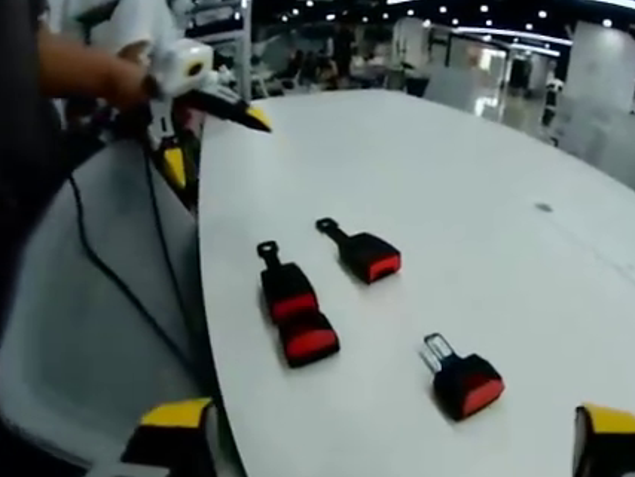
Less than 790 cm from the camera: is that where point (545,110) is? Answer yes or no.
Yes.
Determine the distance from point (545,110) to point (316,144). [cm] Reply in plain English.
Measured in 3D, the distance from point (545,110) to point (316,144) is 443 cm.
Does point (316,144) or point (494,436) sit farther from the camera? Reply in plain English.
Between point (316,144) and point (494,436), the greater distance from the camera belongs to point (316,144).
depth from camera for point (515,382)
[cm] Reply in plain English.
Point (515,382) is at a depth of 22 cm.
